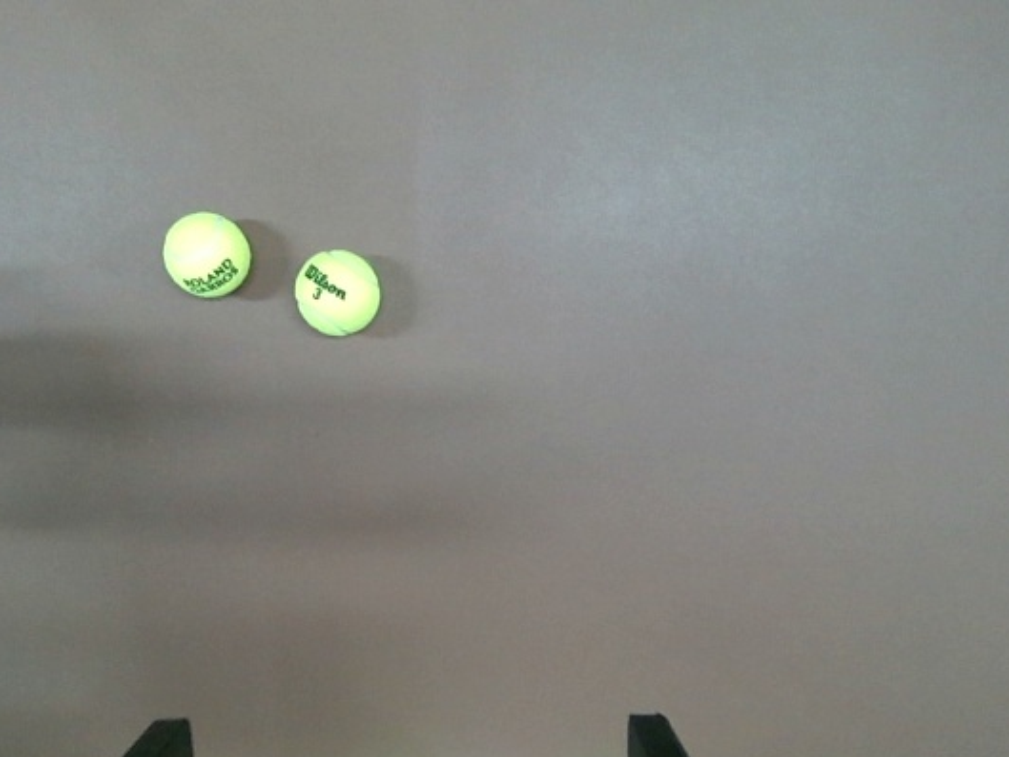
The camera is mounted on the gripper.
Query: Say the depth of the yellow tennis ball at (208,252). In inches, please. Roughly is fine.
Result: approx. 23 in
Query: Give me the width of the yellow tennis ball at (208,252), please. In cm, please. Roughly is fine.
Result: approx. 7 cm
